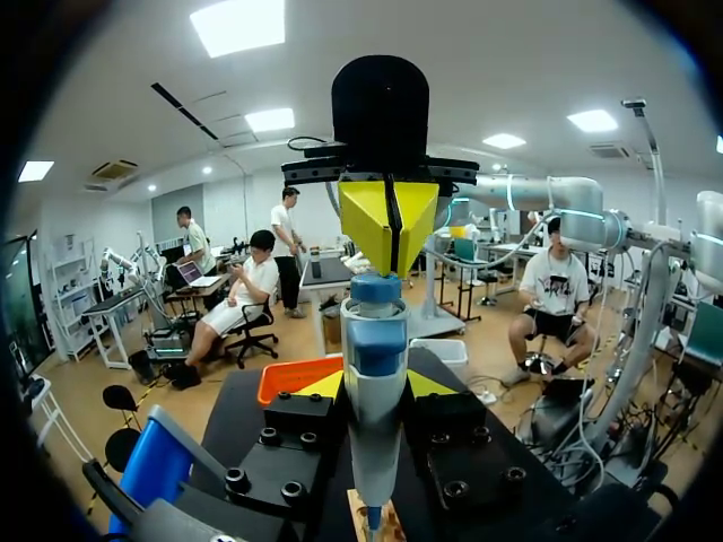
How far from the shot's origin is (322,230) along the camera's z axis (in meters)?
5.10

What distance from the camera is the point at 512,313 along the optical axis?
9.238 ft

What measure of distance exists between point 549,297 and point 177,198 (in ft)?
21.87

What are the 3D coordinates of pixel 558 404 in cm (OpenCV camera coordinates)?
(90.2, 59.4, 78.4)

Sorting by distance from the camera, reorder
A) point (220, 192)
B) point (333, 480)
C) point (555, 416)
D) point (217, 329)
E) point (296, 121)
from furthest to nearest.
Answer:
point (220, 192), point (296, 121), point (217, 329), point (555, 416), point (333, 480)

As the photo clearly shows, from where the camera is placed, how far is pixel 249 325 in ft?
6.35

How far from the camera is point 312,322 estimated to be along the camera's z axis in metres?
2.97

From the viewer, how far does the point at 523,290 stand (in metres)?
1.47

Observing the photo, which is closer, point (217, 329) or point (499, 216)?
point (217, 329)

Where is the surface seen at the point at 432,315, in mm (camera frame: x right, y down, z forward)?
(670, 372, 2624)

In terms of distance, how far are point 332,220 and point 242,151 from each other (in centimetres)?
255.7

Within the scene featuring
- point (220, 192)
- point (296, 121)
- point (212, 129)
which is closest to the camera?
point (212, 129)

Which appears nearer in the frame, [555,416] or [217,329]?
[555,416]

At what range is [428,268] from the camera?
2594mm

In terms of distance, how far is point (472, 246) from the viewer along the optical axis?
2418 mm

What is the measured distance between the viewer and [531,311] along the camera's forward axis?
1.51 meters

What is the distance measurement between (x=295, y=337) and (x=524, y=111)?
3.99m

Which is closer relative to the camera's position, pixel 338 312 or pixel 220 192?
pixel 338 312

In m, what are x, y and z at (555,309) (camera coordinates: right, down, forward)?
(1.279, 0.192, 1.317)

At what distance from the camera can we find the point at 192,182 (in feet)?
12.27

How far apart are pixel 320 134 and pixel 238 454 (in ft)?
12.88

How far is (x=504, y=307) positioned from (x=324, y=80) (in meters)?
3.55

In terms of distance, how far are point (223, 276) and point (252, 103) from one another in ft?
6.35
